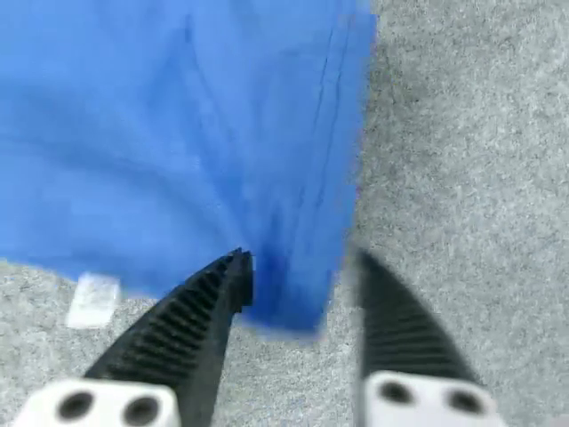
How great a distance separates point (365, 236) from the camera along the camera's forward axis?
271mm

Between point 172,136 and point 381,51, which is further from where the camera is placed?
point 381,51

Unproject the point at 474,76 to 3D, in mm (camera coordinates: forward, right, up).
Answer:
(265, 128, 87)

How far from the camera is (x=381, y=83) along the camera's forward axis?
259mm

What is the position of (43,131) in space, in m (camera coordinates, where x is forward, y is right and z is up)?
(0.220, -0.128, 0.042)

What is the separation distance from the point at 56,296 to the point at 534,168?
32.6 cm

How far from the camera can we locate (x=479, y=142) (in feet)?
0.894

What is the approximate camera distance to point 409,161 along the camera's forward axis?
0.878 ft

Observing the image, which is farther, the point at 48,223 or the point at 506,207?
the point at 506,207

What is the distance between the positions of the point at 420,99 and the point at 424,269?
0.375 feet

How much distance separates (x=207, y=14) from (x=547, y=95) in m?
0.228

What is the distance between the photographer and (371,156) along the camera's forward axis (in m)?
0.265

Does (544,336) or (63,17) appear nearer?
(63,17)

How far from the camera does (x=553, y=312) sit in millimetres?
297

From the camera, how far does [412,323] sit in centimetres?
9.9

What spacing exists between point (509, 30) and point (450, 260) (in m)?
0.156

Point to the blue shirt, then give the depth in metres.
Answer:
(178, 133), 0.223 metres

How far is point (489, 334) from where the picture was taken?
0.294m
